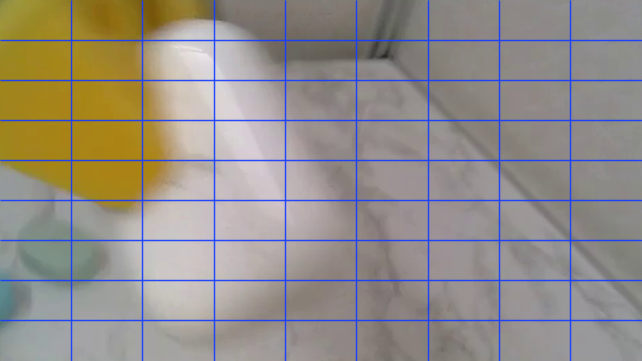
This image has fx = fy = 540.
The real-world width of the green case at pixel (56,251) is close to 44 millimeters.
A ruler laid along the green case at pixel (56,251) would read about 64 millimeters.
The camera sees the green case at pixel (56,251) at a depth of 401 millimeters.
